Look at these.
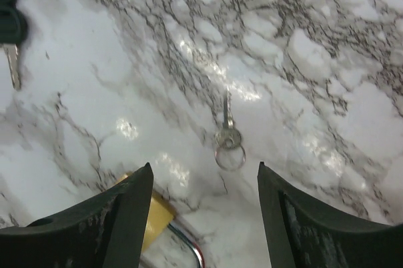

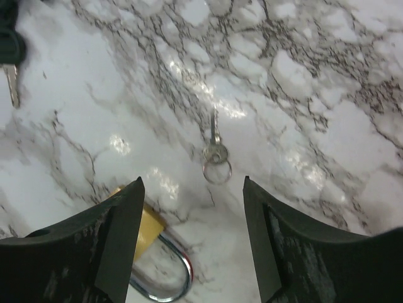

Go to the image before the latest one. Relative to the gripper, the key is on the left.
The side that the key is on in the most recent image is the left.
